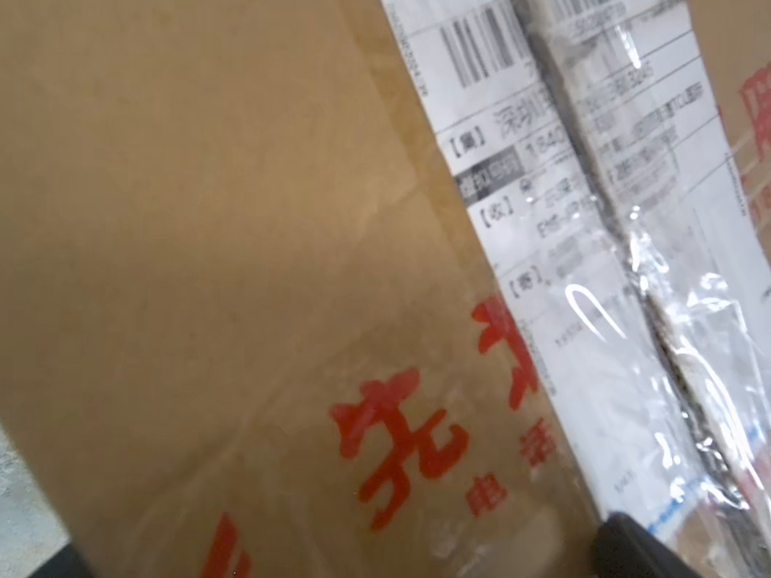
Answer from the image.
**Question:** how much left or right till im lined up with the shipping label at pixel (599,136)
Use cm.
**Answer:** 5.4 centimetres right, approximately.

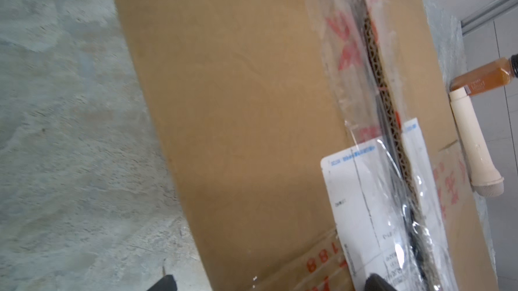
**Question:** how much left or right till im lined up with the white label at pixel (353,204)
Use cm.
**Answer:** 4.2 centimetres right, approximately.

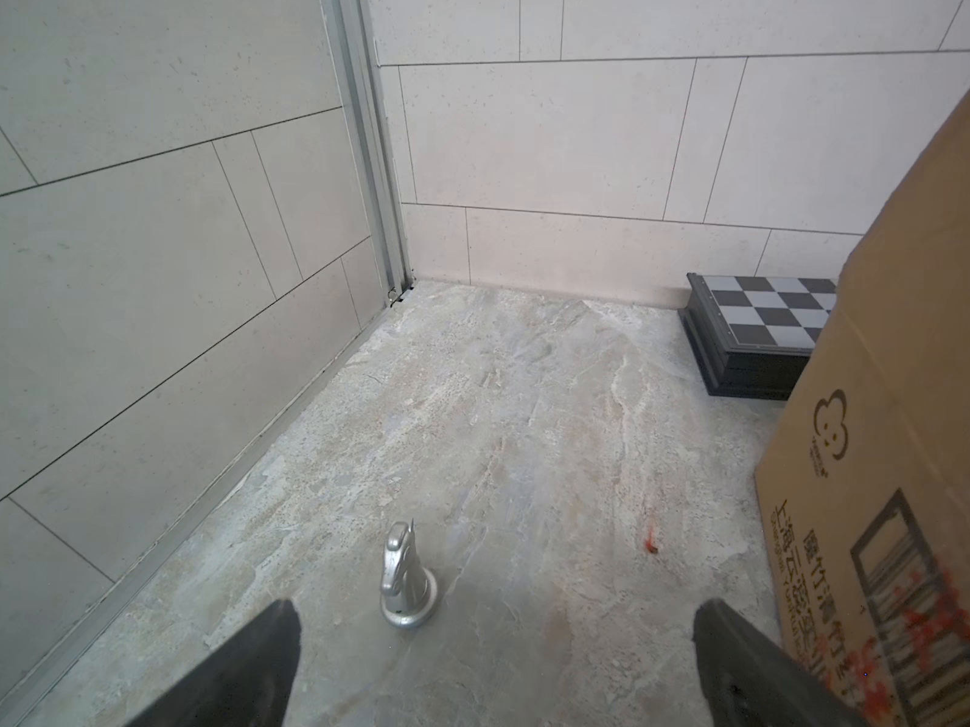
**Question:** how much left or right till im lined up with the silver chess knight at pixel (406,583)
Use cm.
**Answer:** 3.9 centimetres left, approximately.

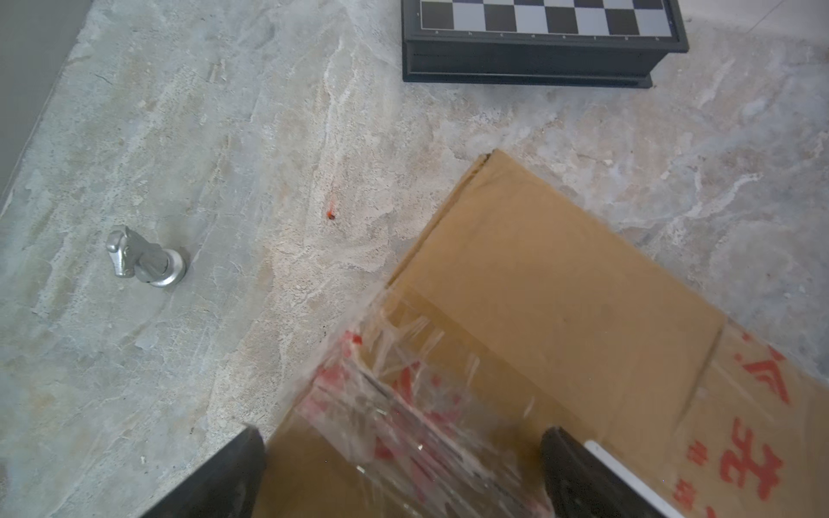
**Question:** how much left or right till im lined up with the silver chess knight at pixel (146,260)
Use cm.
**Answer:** 17.6 centimetres left, approximately.

